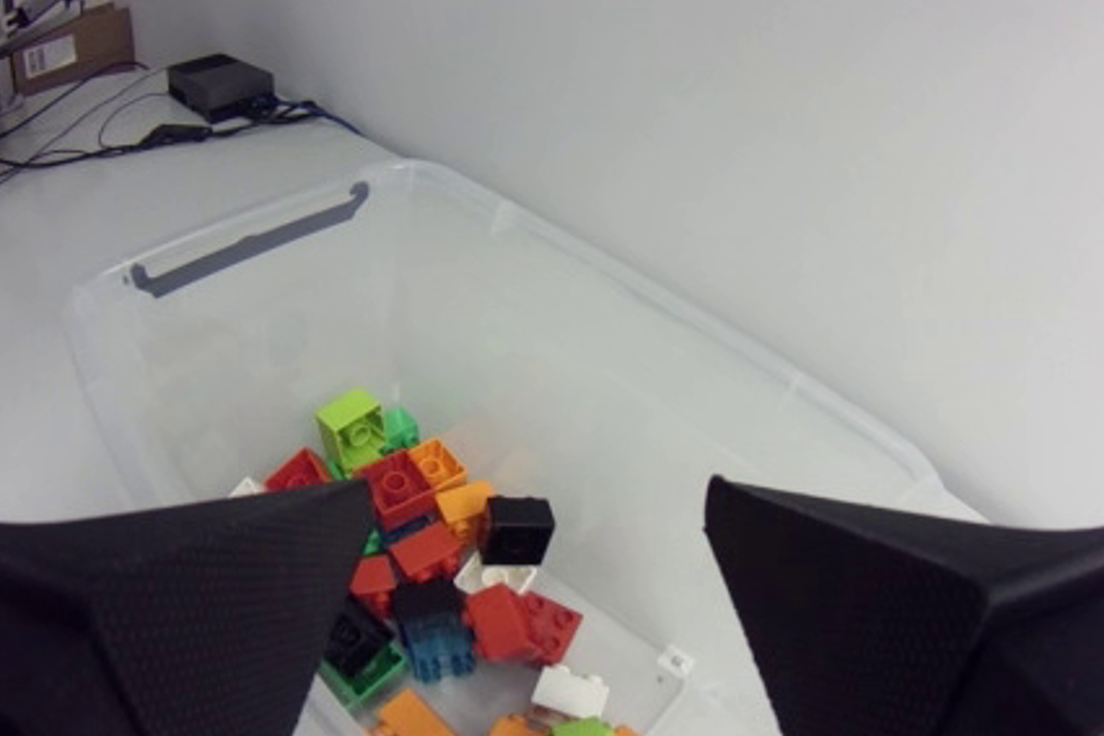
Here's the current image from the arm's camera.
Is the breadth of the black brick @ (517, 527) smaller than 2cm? No.
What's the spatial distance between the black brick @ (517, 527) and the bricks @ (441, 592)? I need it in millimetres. The distance from the black brick @ (517, 527) to the bricks @ (441, 592) is 48mm.
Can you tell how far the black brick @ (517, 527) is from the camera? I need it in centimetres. Seen from the camera, the black brick @ (517, 527) lies at a depth of 26.7cm.
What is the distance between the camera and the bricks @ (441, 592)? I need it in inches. The depth of the bricks @ (441, 592) is 10.1in.
